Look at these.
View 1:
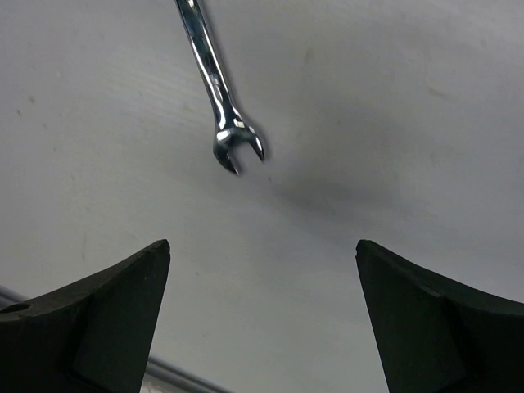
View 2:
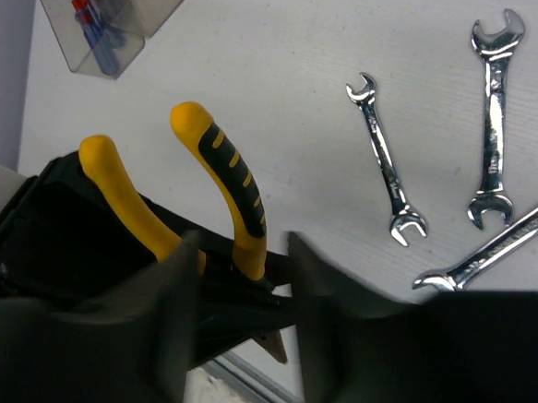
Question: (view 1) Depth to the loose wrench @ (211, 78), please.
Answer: Around 165 mm.

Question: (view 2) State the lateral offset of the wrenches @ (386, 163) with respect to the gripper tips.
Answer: 120 mm to the right.

